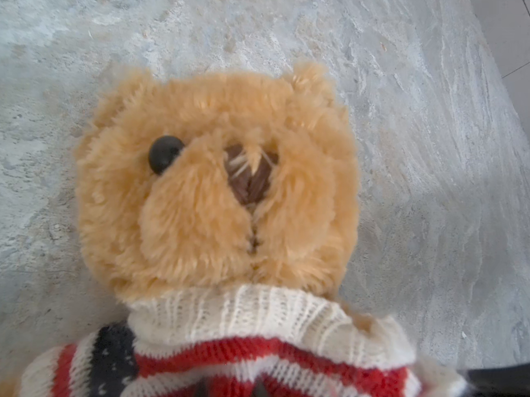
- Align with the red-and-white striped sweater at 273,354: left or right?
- Right.
